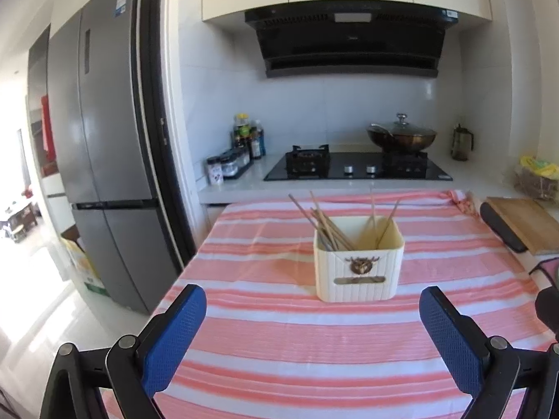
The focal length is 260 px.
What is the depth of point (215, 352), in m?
0.377
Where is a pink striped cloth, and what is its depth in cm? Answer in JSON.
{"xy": [360, 376], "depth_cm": 33.0}
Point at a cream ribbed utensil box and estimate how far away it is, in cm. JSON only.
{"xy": [365, 274], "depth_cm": 44.5}
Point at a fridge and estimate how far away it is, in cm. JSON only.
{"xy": [114, 210], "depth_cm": 96.8}
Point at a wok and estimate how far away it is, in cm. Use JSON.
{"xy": [404, 138], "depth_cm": 93.2}
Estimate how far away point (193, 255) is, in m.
0.991
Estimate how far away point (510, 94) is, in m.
0.708
